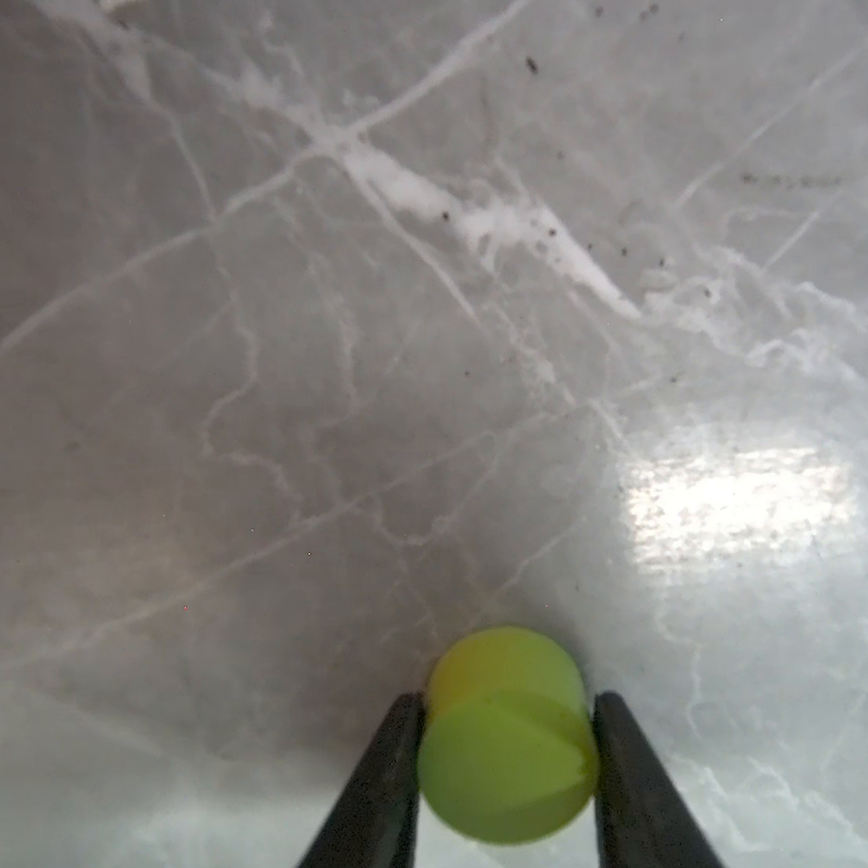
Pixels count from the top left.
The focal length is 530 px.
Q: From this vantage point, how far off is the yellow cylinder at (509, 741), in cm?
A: About 8.1 cm.
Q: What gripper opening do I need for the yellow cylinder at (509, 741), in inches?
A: About 1.1 in.
